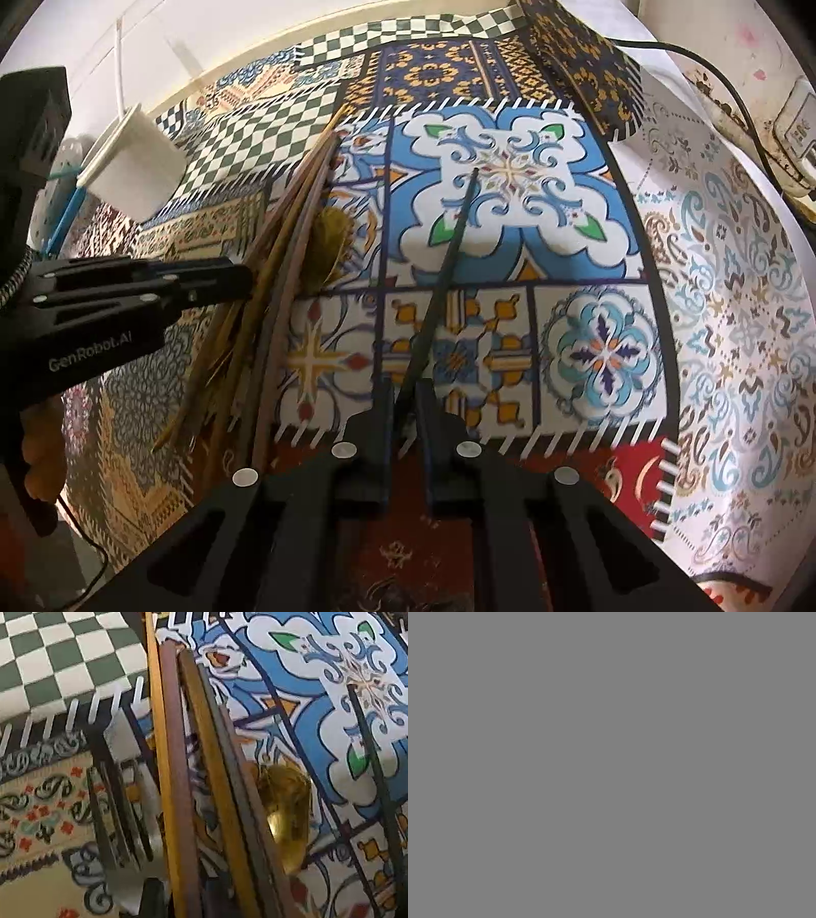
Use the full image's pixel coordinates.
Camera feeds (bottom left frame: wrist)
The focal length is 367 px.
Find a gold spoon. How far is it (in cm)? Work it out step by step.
Position in the image: (287, 802)
Edge pixels: (275, 763), (306, 855)
Apparent span = sqrt((306 - 275)**2 + (855 - 763)**2) = 97 px
Real span ~ 4.0 cm
Depth = focal length * real span / apparent span = 367 * 4.0 / 97 = 15.1 cm
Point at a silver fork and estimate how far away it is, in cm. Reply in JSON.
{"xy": [121, 820], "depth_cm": 14.0}
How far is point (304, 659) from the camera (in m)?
0.18
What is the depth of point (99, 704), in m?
0.15
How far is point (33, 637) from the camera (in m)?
0.15
